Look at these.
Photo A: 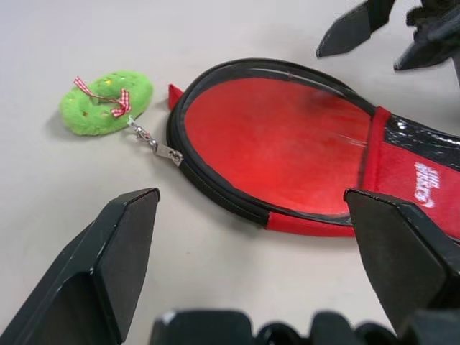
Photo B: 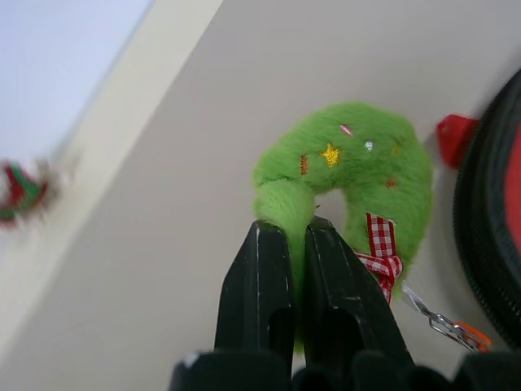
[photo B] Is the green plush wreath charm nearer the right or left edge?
right

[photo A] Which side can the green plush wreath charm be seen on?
left

